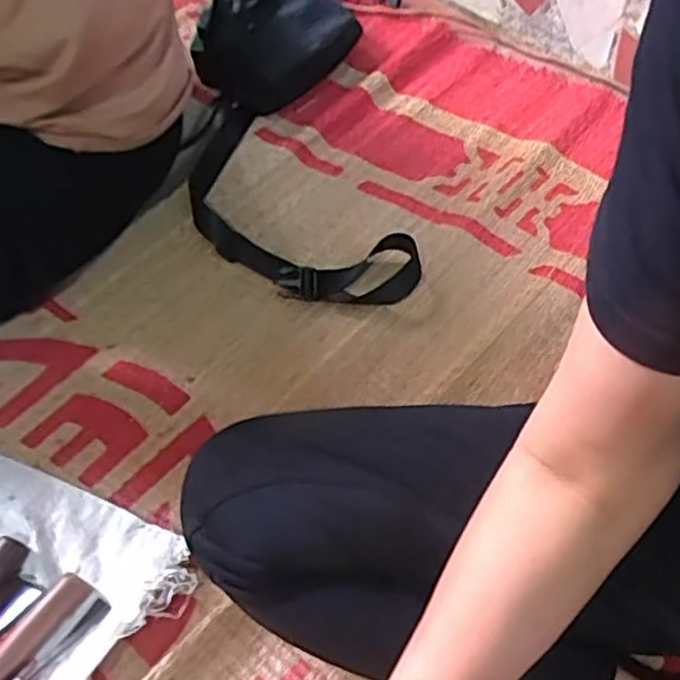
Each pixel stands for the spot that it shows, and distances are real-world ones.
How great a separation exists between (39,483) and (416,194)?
45.7cm

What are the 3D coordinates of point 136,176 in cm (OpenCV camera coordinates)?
(-19.0, -15.0, 72.6)

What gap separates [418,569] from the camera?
0.417 metres

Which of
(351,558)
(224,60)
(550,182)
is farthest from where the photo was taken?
(224,60)

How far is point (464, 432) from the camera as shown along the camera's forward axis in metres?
0.456

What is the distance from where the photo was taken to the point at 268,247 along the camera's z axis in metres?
0.738

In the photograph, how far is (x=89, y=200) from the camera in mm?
701

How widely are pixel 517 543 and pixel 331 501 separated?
130mm

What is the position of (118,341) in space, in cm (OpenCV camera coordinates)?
(-20.0, 0.5, 67.6)

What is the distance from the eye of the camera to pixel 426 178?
0.778 meters

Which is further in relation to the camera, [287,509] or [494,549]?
[287,509]

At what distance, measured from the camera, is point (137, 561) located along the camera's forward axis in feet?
1.734

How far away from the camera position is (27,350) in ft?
2.187

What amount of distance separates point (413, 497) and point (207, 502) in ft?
0.423

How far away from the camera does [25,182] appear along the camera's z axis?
658 millimetres

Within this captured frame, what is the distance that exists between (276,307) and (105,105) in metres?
0.217

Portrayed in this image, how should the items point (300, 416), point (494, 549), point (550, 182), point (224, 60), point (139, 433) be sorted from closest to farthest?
point (494, 549) → point (300, 416) → point (139, 433) → point (550, 182) → point (224, 60)

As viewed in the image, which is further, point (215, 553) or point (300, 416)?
point (300, 416)

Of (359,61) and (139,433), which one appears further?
(359,61)

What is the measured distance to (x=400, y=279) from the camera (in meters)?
0.663

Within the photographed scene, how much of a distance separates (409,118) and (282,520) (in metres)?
0.556

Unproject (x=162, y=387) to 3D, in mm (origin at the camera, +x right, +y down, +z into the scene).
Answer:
(-155, 45, 642)

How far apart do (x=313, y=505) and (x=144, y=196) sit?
43.8cm
